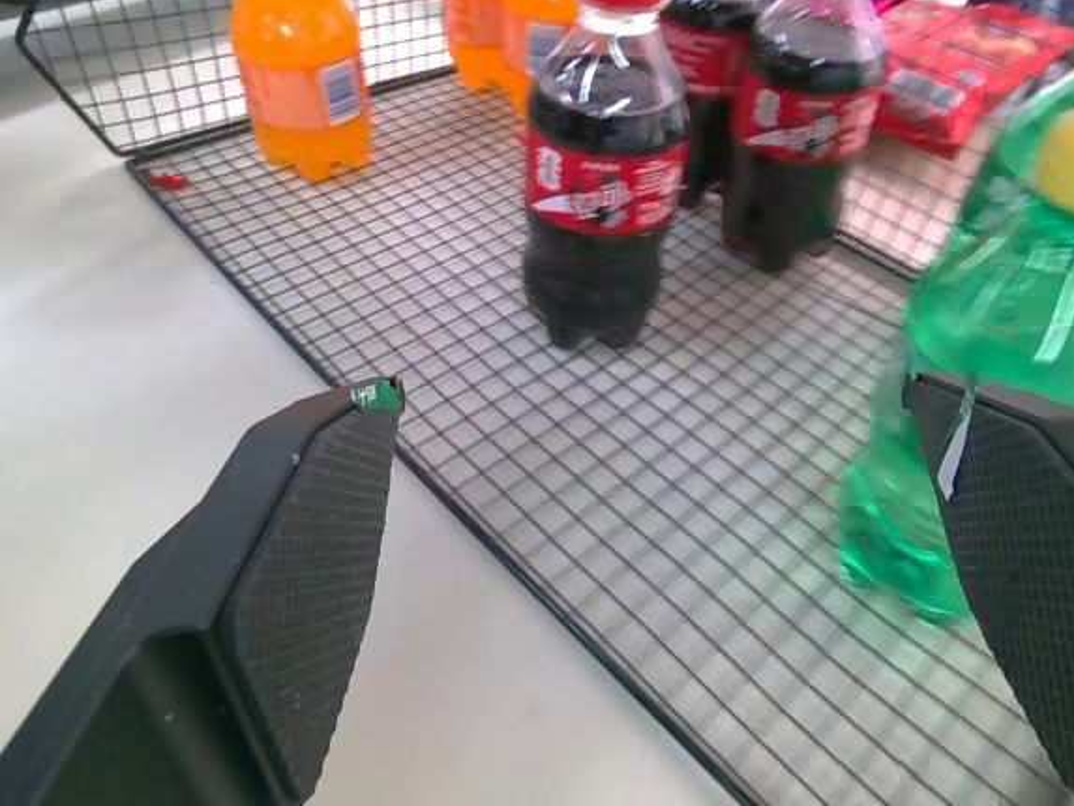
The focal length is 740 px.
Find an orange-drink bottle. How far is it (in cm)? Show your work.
Location: (293, 27)
Edges: (234, 50), (357, 26)
Size in the image = sqrt((357 - 234)^2 + (50 - 26)^2) = 125 px
Real size ≈ 6.0 cm
Distance from the camera = focal length * real size / size in the image = 740 * 6.0 / 125 = 35.5 cm
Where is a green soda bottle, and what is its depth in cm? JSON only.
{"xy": [1043, 308], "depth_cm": 16.8}
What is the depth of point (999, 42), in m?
0.490
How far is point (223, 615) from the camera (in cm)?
5.8
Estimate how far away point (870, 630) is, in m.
0.249
